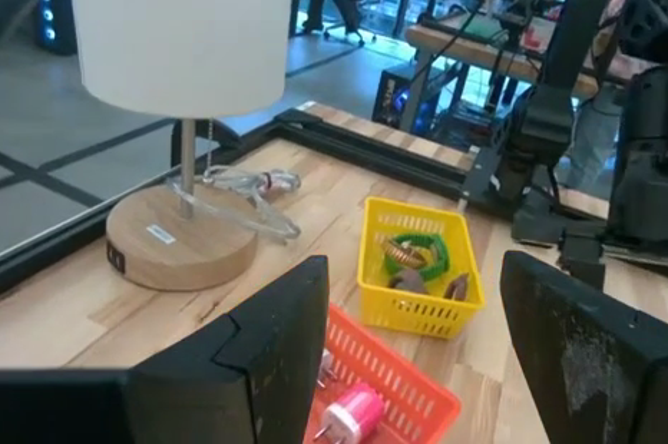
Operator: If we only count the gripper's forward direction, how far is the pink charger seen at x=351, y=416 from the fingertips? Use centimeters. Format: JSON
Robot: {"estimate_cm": 14.4}
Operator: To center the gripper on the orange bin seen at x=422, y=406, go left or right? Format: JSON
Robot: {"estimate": "right"}
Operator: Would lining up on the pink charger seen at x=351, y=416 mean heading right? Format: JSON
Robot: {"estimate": false}
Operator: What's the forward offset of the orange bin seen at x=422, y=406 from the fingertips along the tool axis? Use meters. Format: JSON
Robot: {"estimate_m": 0.155}
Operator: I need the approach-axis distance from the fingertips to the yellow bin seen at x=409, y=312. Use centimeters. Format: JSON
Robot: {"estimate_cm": 25.6}
